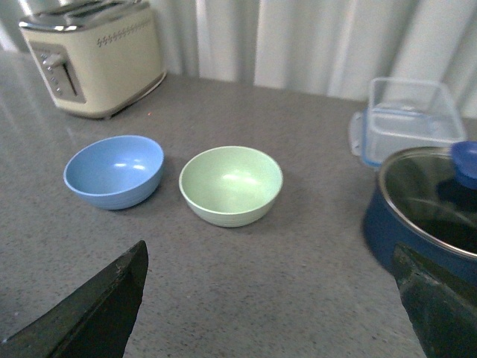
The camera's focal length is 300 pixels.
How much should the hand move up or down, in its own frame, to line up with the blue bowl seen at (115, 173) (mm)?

152 millimeters down.

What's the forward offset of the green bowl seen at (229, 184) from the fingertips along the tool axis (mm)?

311 millimeters.

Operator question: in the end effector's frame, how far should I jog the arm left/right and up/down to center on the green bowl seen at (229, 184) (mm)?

24 millimeters left, then 158 millimeters down.

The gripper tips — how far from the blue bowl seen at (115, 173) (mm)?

420 millimeters.

